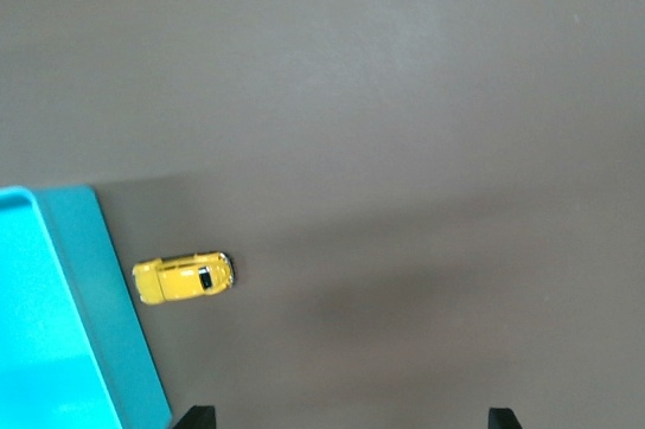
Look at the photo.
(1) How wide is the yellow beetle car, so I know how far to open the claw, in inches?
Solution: 1.8
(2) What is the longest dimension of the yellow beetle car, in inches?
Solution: 4.2
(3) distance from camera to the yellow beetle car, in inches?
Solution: 19.4
